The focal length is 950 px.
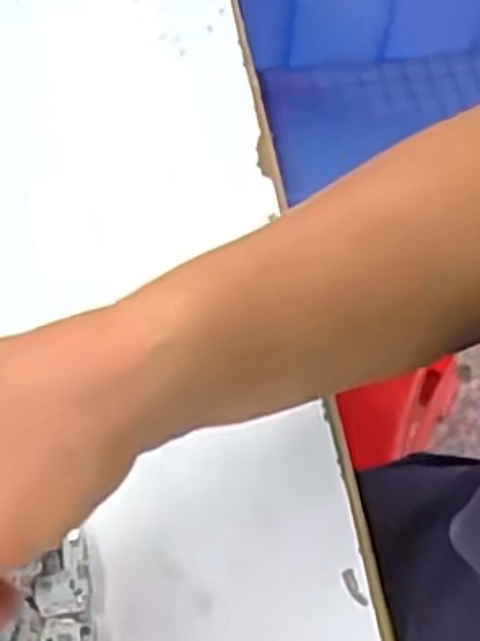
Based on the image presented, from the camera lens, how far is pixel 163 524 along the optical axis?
0.340 metres

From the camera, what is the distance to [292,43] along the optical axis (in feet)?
2.762

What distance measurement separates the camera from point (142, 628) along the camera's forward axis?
0.324m

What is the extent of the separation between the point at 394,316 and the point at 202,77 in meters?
0.212

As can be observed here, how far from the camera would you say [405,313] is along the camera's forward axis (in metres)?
0.319

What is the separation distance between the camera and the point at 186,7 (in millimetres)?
495

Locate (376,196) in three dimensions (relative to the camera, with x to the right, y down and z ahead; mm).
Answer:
(45, -41, 312)

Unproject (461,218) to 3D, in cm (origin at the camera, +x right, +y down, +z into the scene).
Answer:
(7.4, -3.5, 32.1)

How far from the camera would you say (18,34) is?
483mm

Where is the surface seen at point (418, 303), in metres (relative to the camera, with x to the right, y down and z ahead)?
(0.060, -0.006, 0.321)

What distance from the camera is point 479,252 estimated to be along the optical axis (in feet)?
1.077

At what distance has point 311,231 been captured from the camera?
0.299m

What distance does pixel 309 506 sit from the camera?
0.352 m
